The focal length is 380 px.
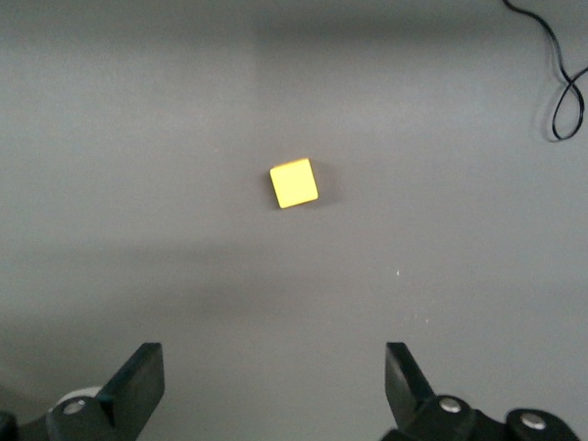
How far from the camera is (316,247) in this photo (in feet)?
1.781

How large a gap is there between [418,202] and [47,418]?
0.493 meters

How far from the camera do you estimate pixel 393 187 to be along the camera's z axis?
52.1cm

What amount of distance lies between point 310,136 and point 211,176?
14.7 centimetres

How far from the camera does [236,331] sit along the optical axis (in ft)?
1.883

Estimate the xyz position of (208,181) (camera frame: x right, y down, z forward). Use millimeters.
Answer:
(-120, -54, 529)

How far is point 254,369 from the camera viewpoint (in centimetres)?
58.6

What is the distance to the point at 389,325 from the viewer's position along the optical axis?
22.16 inches

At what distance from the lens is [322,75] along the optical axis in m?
0.496

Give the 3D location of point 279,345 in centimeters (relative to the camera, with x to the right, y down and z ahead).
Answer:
(-2.2, 19.0, 57.6)

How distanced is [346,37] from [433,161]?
0.198 m

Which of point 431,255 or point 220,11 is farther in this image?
point 431,255

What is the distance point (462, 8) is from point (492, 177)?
0.221 metres

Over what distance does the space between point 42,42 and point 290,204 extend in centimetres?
39.6

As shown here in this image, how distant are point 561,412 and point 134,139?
755mm

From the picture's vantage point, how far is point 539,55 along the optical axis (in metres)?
0.482

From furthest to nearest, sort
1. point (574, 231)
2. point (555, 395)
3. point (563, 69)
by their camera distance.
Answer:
1. point (555, 395)
2. point (574, 231)
3. point (563, 69)

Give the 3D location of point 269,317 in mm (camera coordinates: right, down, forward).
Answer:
(-37, 145, 567)

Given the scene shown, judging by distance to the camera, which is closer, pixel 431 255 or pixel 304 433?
pixel 431 255

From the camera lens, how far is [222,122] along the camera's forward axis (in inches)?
20.17

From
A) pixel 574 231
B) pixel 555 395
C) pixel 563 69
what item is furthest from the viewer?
pixel 555 395

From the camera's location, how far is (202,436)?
614 mm
